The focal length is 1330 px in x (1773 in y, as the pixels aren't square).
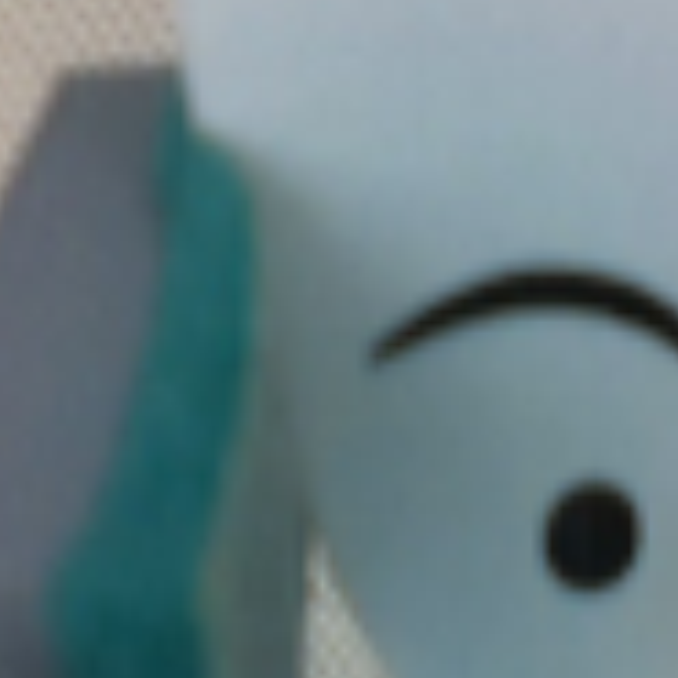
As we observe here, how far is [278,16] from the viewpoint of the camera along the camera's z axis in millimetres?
65

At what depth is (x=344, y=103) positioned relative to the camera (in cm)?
6.6

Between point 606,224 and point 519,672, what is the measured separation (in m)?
0.02

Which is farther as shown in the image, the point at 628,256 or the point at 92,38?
the point at 92,38

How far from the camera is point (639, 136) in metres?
0.06

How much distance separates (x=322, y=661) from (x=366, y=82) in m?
0.13

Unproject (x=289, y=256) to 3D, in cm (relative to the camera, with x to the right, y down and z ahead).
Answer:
(-0.2, -0.3, 6.9)

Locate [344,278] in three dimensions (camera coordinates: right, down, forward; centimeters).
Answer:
(0.0, -0.2, 6.9)

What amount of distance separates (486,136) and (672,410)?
15 mm

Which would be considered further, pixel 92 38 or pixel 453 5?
pixel 92 38

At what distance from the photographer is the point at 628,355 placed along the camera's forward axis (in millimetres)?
68

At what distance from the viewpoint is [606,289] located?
6.7 cm

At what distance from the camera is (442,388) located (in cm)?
7.0

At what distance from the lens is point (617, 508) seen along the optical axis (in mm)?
71

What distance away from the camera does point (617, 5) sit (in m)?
0.06

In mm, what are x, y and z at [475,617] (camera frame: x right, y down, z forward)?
(8, 12, 75)

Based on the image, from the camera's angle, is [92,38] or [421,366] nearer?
[421,366]

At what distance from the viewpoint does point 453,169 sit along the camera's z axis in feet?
0.22
